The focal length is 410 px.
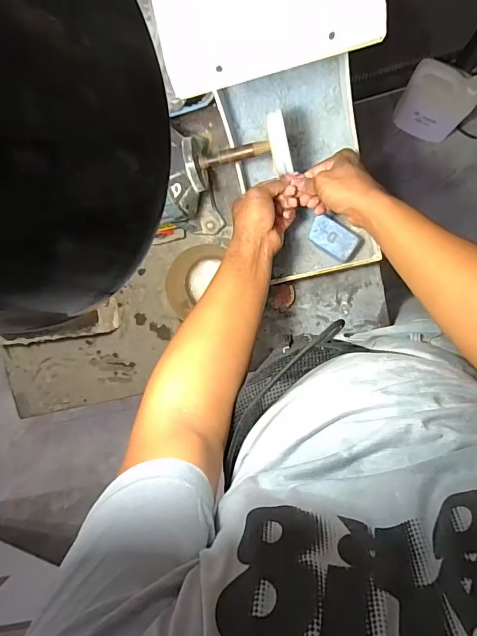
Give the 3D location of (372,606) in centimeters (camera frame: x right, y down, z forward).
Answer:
(6.6, 14.0, 19.4)

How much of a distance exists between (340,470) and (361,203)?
1.008ft

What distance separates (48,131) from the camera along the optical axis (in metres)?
0.116

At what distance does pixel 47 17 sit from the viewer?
0.110 metres

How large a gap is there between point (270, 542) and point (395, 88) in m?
1.225

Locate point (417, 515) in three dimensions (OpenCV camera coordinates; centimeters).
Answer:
(11.2, 12.2, 24.5)

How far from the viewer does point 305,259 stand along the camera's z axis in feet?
2.206

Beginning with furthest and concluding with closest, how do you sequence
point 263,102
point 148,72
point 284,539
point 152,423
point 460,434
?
point 263,102 → point 152,423 → point 460,434 → point 284,539 → point 148,72

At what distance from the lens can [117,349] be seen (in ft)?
2.467

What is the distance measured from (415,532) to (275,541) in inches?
3.35

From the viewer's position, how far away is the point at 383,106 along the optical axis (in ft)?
4.135

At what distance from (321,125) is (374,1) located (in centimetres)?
32.3

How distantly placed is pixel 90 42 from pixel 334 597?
0.246 m

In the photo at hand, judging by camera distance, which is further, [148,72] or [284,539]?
[284,539]

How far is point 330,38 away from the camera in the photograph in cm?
33.9

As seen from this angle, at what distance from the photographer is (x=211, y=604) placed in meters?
0.207

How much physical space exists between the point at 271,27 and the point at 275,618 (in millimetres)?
420

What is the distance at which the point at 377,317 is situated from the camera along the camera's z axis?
66.9 centimetres

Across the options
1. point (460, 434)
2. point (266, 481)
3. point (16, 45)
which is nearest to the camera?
point (16, 45)

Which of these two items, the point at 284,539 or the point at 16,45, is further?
the point at 284,539

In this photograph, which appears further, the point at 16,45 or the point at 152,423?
the point at 152,423

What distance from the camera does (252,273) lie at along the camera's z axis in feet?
1.646

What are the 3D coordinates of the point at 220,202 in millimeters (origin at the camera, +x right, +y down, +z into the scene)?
(-27, -195, 691)
